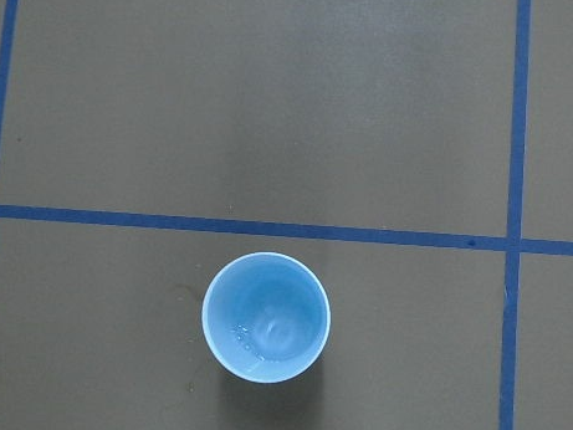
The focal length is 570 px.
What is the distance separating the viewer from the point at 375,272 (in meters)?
0.424

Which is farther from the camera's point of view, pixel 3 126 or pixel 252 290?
pixel 3 126

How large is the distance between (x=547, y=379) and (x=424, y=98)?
225 mm

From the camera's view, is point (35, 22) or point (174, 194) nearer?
point (174, 194)

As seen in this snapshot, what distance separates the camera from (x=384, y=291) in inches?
16.59

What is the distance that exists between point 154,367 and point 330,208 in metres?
0.178

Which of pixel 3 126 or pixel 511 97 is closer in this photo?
pixel 511 97

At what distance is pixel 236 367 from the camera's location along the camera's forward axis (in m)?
0.343

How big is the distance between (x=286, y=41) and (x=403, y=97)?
101 millimetres

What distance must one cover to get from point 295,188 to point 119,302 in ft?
0.524

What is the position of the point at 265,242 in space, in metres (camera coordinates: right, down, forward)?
(-0.016, 0.021, 0.435)

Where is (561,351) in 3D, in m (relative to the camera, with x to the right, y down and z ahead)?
(0.198, 0.098, 0.403)

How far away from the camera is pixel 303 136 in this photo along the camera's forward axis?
1.450ft

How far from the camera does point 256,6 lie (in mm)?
459

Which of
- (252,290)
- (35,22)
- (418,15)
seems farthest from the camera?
(35,22)

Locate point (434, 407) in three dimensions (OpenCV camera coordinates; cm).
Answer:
(10.7, 13.9, 40.7)

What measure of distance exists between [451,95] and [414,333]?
0.182 m

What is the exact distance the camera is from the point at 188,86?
0.456 m

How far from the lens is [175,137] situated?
45.2 cm

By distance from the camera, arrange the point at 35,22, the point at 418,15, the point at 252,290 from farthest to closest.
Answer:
the point at 35,22 > the point at 418,15 > the point at 252,290

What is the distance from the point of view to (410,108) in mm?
437

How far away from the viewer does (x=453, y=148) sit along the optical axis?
1.409 ft

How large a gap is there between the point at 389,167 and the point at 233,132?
123 millimetres
